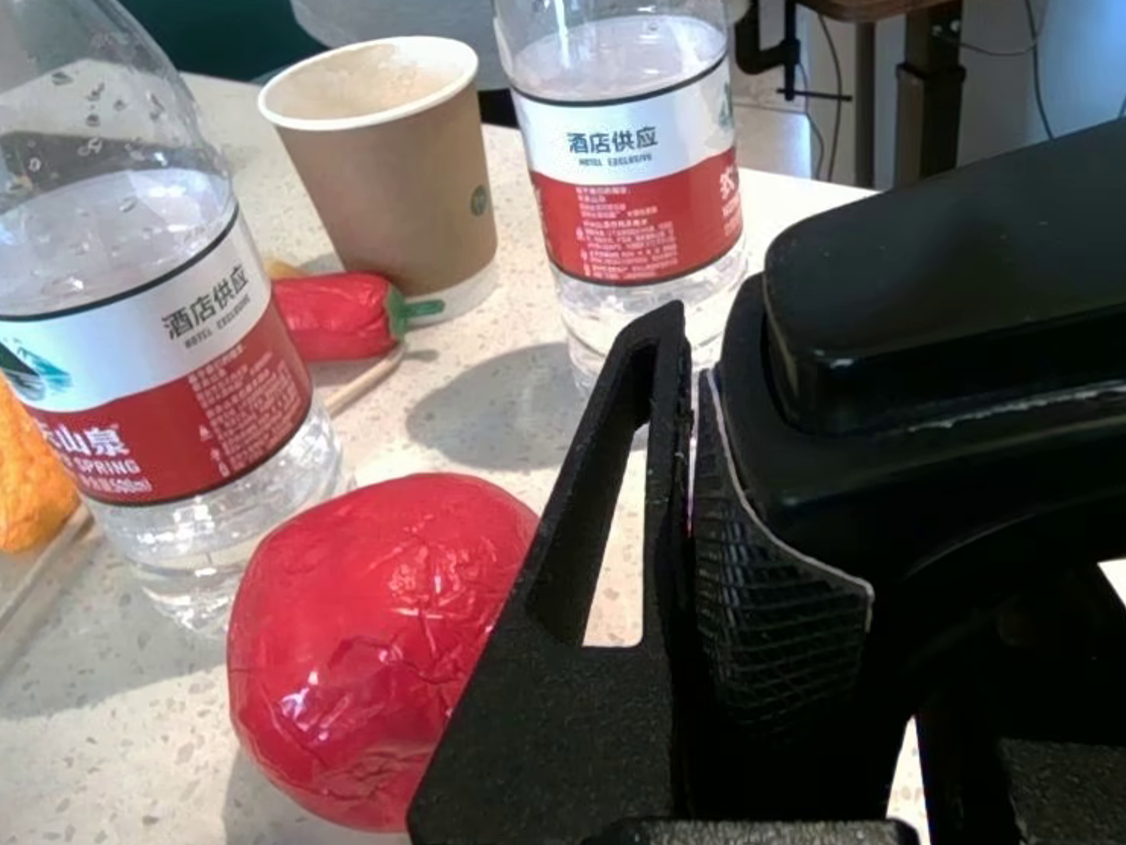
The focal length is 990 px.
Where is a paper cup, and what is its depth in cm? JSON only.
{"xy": [391, 161], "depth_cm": 34.9}
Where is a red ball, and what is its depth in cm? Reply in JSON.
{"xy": [371, 639], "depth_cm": 19.9}
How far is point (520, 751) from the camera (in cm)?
7.4
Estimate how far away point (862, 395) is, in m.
0.07
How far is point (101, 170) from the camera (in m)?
0.20
